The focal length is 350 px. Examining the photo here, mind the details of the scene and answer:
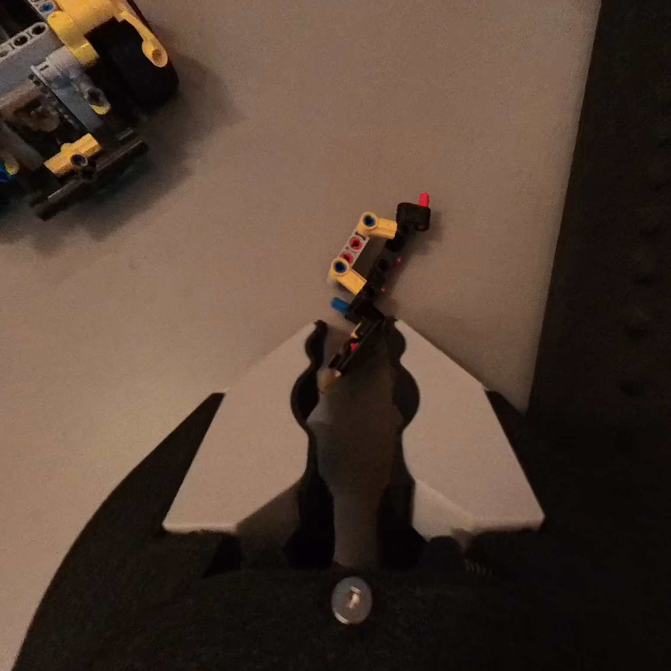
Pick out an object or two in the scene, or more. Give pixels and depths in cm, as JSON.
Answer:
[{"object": "dark perforated mat", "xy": [666, 254], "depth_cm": 13.0}, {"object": "grey worktop", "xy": [304, 95], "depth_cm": 19.7}, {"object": "part-built yellow toy car", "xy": [32, 86], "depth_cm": 16.7}]

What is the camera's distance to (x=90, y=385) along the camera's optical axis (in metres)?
0.16

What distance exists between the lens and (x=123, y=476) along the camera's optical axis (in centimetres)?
15.1

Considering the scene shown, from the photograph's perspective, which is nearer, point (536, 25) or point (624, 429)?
point (624, 429)

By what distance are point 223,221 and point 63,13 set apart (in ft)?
0.29

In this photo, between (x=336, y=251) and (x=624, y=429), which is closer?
(x=624, y=429)

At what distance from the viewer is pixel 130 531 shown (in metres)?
0.06

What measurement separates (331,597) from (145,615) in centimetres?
2.5

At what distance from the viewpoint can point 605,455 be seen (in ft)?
0.37

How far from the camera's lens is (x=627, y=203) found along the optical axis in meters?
0.14

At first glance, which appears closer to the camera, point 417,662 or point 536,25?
point 417,662

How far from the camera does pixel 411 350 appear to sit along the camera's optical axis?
110 millimetres

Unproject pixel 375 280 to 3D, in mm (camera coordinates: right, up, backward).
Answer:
(18, 23, -149)

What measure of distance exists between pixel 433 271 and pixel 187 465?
129 mm

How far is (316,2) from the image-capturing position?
0.706 ft

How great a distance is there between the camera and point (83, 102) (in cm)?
17.3

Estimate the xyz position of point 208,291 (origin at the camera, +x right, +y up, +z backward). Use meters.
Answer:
(-0.058, 0.020, -0.171)

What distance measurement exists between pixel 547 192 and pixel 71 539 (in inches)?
10.17
